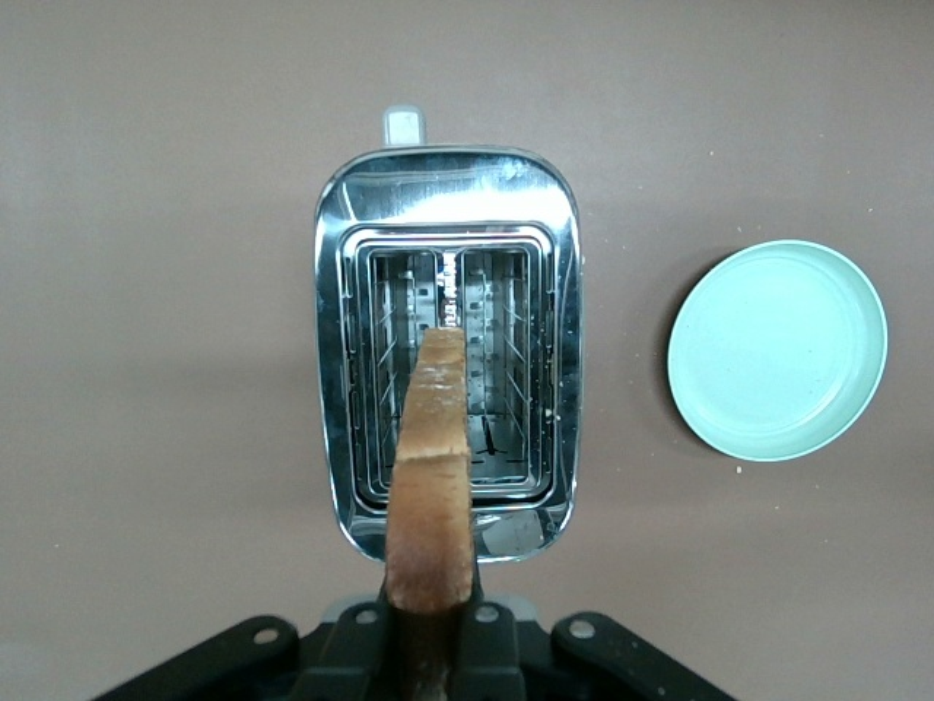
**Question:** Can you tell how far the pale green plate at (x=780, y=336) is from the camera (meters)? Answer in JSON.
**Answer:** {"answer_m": 0.511}

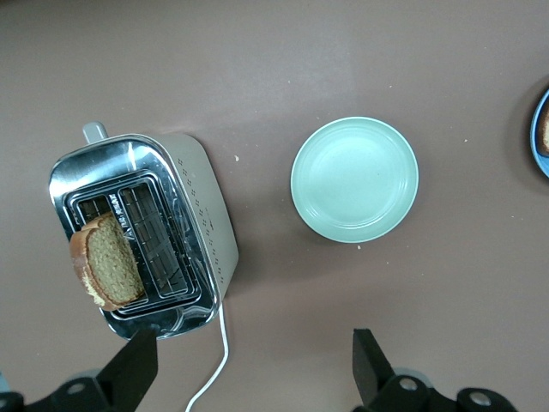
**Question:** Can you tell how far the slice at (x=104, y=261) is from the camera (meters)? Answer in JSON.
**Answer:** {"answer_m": 0.368}

